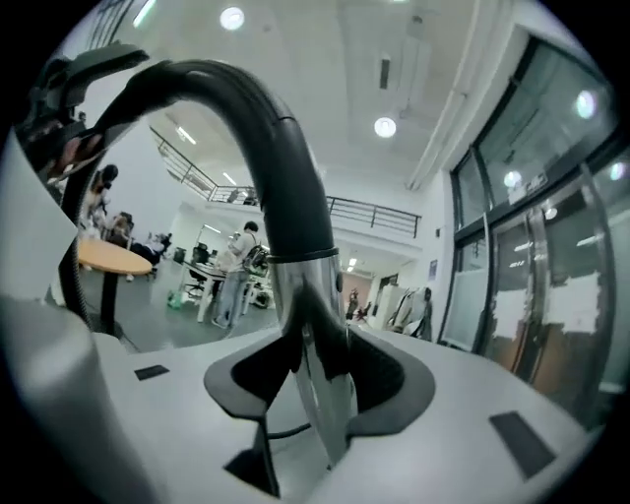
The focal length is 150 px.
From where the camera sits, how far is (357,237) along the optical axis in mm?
4001

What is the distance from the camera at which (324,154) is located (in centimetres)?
477.5

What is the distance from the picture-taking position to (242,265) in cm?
210.7

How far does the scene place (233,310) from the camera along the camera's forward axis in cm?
214.8

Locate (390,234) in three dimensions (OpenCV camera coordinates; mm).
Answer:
(1927, -550, 3768)

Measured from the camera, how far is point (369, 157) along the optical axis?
441.7 centimetres

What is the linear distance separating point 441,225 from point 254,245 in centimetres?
381.2

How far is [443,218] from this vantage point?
2.71 metres

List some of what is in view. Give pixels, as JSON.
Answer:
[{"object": "chrome tube", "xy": [312, 325]}]

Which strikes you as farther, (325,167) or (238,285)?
(325,167)

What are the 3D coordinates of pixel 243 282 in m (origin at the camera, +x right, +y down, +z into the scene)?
(-1.209, 0.434, 2.241)

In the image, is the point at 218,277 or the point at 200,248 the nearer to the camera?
the point at 218,277

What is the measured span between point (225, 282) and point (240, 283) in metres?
0.23

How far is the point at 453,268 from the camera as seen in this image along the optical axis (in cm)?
243.5

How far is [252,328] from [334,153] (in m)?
5.69

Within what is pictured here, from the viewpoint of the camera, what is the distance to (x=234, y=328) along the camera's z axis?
2083mm

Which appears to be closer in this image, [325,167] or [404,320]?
[404,320]

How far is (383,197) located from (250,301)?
199.19 inches
